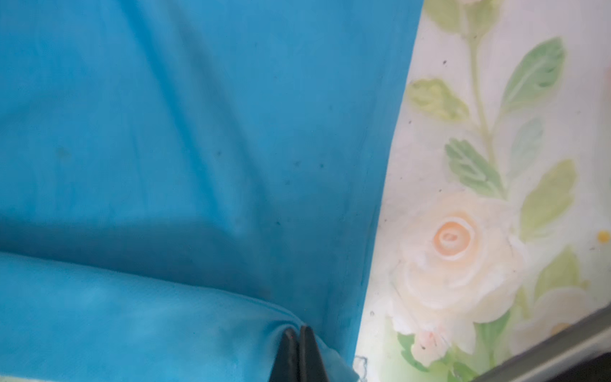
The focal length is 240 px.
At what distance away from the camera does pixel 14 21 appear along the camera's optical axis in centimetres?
14.1

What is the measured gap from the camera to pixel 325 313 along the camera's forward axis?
0.150 metres

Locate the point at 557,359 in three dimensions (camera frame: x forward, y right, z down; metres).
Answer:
(0.165, 0.172, 0.107)

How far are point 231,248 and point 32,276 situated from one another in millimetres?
111

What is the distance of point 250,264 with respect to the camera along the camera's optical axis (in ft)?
0.484

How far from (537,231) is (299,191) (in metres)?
0.156

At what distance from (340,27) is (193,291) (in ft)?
0.566

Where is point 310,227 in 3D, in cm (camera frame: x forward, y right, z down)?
(15.2, 0.3, 2.2)

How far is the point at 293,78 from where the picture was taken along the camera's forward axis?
15.2 centimetres

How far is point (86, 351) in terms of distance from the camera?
133 mm

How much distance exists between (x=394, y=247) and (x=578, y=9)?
7.16 inches

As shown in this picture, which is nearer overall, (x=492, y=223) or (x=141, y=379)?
(x=141, y=379)

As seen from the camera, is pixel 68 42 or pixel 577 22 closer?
pixel 68 42

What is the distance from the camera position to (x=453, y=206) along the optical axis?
0.158 metres

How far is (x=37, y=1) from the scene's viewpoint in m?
0.142

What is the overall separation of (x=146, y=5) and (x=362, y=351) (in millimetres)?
238

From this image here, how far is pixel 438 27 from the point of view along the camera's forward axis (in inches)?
6.27

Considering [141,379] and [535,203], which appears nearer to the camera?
[141,379]

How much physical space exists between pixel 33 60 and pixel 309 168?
6.82 inches

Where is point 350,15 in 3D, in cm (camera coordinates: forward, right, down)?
(15.5, 2.7, -10.1)

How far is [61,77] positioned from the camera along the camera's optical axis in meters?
0.142
